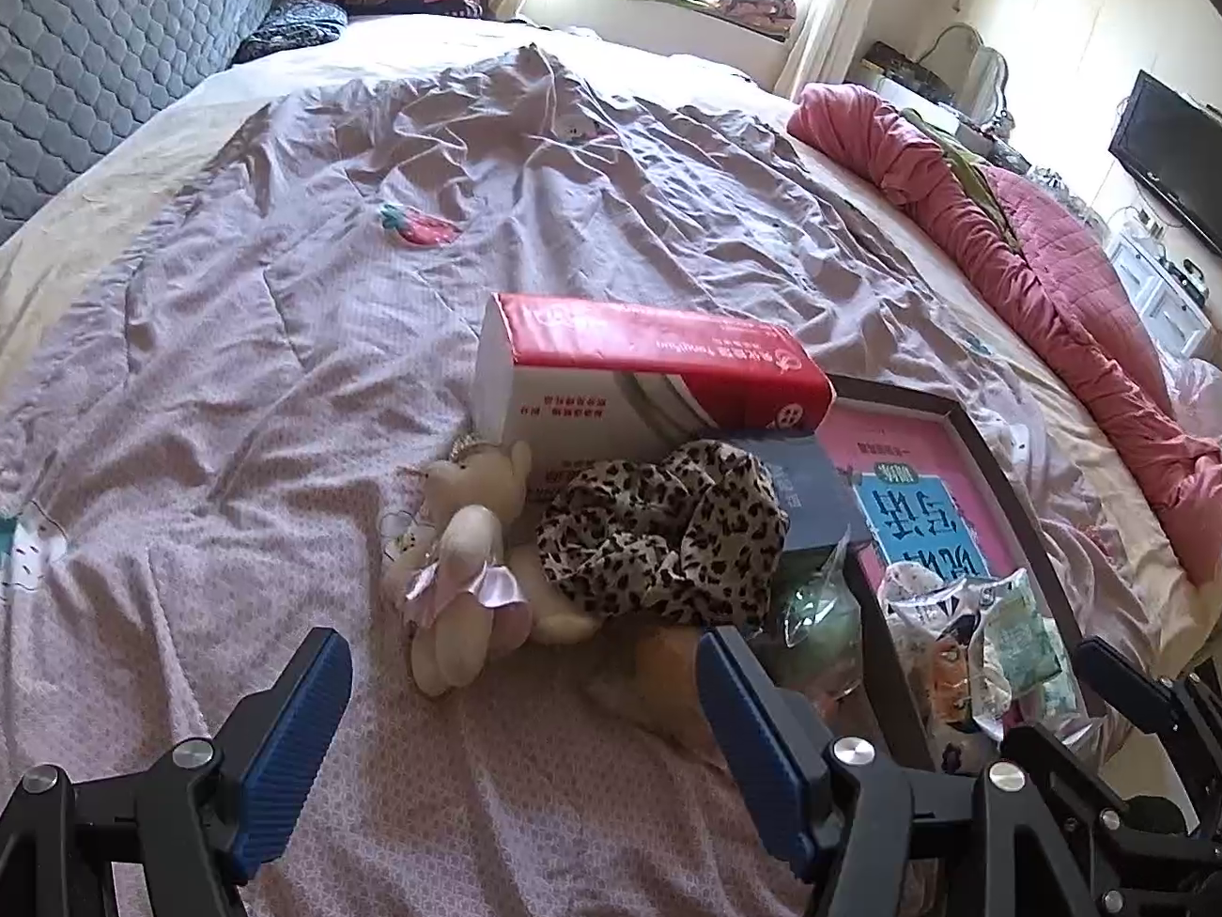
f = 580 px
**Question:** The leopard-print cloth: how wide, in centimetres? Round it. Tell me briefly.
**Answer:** Maybe 10 cm.

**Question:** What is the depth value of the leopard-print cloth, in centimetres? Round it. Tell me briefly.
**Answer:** Looks like 23 cm.

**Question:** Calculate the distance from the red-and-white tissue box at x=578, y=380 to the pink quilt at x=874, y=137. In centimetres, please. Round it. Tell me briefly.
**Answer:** Around 114 cm, point to point.

